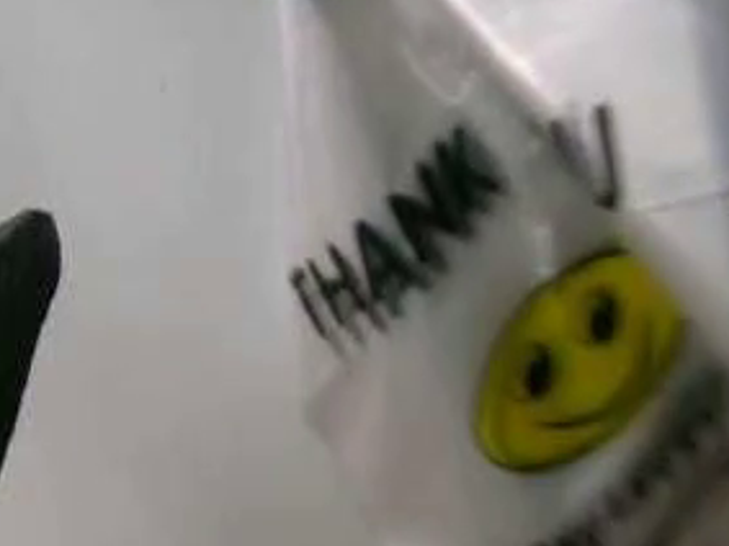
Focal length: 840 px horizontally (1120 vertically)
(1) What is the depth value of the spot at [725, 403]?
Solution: 0.390 m.
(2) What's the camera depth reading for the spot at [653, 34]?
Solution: 0.281 m.
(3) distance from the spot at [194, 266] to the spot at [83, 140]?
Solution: 0.083 m.
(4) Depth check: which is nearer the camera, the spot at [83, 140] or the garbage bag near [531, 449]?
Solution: The garbage bag near [531, 449].
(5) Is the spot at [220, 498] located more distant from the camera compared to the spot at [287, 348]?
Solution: Yes.
